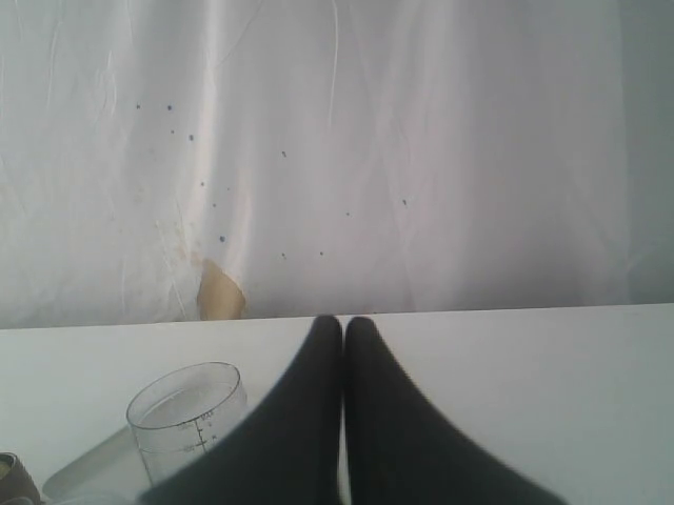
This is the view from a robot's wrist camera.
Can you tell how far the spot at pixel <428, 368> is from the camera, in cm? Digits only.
65.0
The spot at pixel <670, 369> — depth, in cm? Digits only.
55.1
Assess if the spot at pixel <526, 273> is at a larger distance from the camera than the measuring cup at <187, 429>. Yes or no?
yes
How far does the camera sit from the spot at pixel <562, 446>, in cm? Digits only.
47.3
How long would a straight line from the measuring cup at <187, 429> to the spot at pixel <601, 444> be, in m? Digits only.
0.358
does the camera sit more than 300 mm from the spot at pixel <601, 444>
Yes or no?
yes
